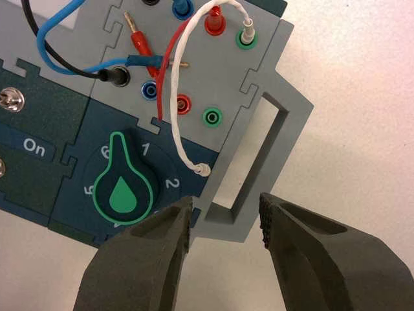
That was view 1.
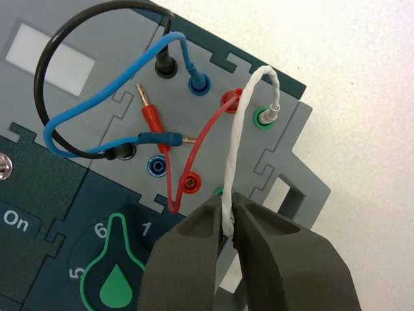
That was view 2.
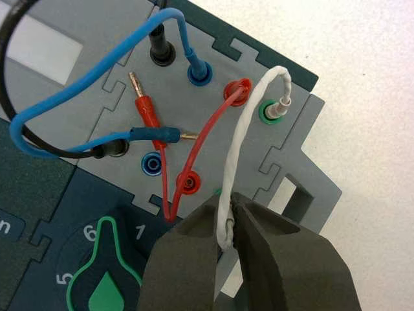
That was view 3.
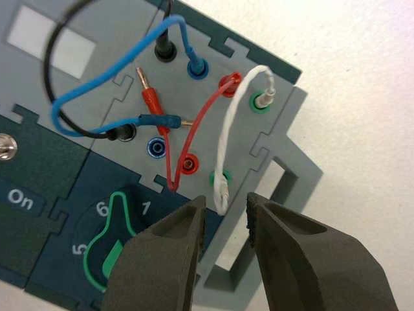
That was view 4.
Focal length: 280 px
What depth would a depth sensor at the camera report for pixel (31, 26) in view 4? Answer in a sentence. Pixel (31, 26) in view 4 lies at roughly 167 mm from the camera.
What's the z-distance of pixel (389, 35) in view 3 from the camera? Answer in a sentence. Pixel (389, 35) in view 3 appears at a camera distance of 238 mm.
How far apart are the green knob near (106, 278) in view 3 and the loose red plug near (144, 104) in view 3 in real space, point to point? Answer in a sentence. In the real scene, the green knob near (106, 278) in view 3 and the loose red plug near (144, 104) in view 3 are separated by 92 mm, point to point.
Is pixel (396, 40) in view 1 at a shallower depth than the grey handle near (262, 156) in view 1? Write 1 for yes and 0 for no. 0
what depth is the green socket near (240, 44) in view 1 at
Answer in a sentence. The camera is separated from the green socket near (240, 44) in view 1 by 179 mm.
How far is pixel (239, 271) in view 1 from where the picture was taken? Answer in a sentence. Pixel (239, 271) in view 1 is at a depth of 318 mm.
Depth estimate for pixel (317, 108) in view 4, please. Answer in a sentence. The distance from the camera to pixel (317, 108) in view 4 is 267 mm.
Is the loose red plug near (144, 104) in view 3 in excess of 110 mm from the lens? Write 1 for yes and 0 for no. 1
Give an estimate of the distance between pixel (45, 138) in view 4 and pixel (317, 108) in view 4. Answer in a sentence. Going straight from pixel (45, 138) in view 4 to pixel (317, 108) in view 4 covers 233 mm.
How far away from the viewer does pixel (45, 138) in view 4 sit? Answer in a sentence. In camera coordinates, pixel (45, 138) in view 4 has a depth of 175 mm.
